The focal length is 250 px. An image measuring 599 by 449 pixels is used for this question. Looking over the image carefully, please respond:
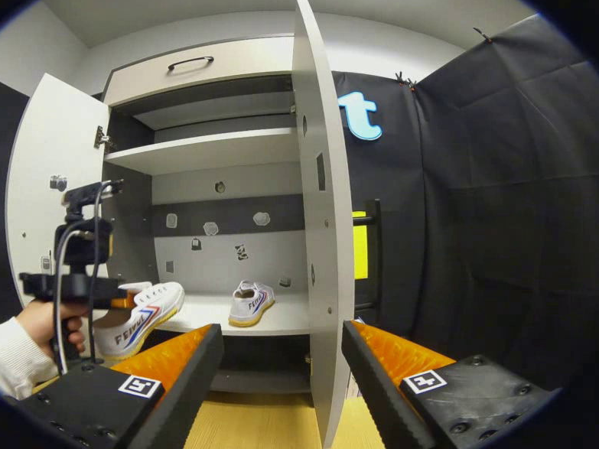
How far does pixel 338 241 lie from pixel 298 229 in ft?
1.779

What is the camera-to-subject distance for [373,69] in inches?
42.68

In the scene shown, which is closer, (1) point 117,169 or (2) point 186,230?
(1) point 117,169

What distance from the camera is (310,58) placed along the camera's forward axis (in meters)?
0.205

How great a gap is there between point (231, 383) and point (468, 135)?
47.31 inches

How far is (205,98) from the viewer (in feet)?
1.703

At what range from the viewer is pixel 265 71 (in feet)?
1.423

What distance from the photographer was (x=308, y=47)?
20.2cm

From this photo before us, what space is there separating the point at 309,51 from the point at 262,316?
1.889 feet

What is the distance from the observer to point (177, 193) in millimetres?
722

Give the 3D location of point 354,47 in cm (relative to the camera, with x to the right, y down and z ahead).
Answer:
(36.9, -120.9, 108.8)

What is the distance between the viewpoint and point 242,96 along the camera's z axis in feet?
1.778

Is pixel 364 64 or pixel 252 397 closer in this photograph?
pixel 252 397

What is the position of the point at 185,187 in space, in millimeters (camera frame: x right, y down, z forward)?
(-368, -134, 724)

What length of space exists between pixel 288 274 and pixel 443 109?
3.335 ft

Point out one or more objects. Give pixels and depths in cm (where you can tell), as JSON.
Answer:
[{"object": "shoe cabinet", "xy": [216, 164], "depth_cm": 67.0}, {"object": "wood-grain floor", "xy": [261, 440]}]

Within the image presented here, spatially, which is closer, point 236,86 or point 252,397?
point 236,86

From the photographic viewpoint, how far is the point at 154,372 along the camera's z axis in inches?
2.93
